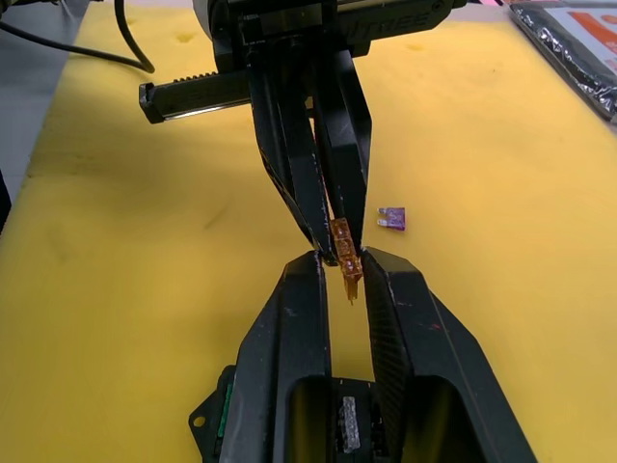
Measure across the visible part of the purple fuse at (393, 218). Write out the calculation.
True span ≈ 1.7 cm
Endpoints: (379, 218), (405, 218)
Span in pixels = 405 - 379 = 26 px
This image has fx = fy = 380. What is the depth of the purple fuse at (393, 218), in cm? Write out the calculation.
Depth = focal length · true span / span in pixels = 380 · 1.7 / 26 = 24.8 cm
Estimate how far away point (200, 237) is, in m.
0.221
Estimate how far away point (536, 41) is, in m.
0.462
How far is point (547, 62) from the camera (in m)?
0.443
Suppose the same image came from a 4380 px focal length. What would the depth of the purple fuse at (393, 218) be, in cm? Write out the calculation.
Depth = focal length · true span / span in pixels = 4380 · 1.7 / 26 = 286.4 cm
